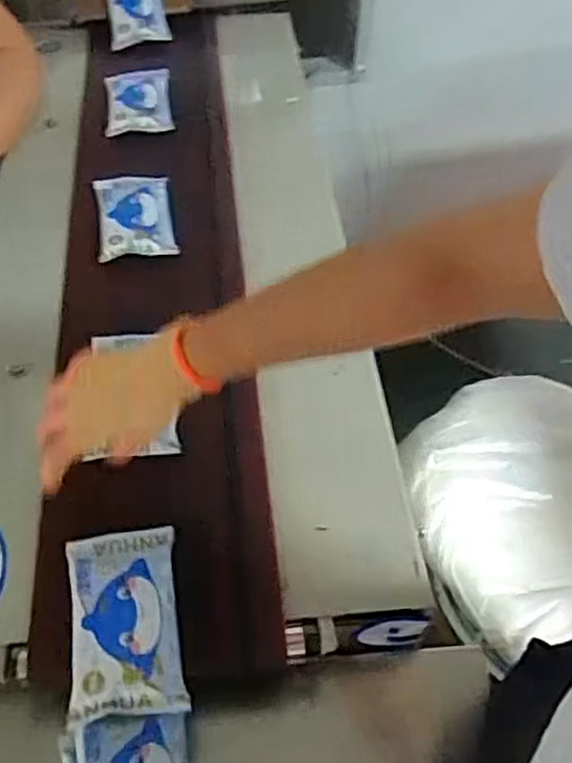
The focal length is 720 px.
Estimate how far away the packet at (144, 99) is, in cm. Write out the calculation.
Edges: (106, 127), (175, 127)
Physical span ~ 10.0 cm
Apparent span = 175 - 106 = 69 px
Depth = focal length * physical span / apparent span = 720 * 10.0 / 69 = 104.3 cm
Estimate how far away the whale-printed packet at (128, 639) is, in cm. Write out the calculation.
Edges: (111, 534), (129, 714)
Physical span ~ 14.0 cm
Apparent span = sqrt((129 - 111)**2 + (714 - 534)**2) = 181 px
Depth = focal length * physical span / apparent span = 720 * 14.0 / 181 = 55.7 cm
